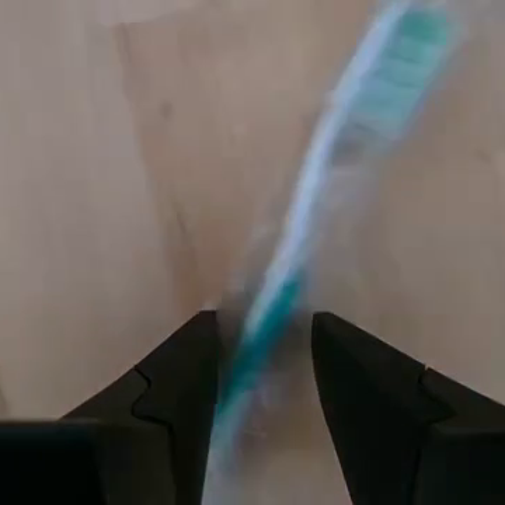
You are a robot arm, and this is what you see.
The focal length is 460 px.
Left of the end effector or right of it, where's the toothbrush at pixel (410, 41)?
right
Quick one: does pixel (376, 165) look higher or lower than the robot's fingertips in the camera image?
higher
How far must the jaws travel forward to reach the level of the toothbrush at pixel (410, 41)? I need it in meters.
0.03 meters
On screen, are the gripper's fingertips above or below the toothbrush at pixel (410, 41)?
below
